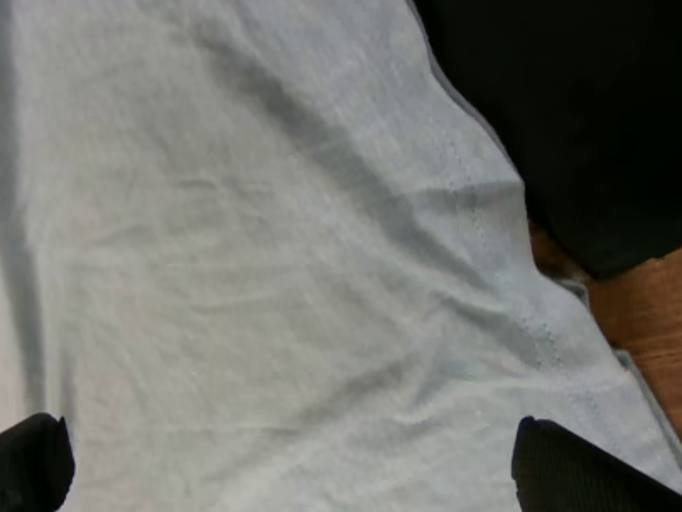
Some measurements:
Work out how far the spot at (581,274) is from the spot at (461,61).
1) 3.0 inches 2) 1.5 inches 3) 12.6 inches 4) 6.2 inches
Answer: 1) 3.0 inches
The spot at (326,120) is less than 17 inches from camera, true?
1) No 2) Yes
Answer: 2) Yes
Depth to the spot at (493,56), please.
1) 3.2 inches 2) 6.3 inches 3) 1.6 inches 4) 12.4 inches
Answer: 2) 6.3 inches
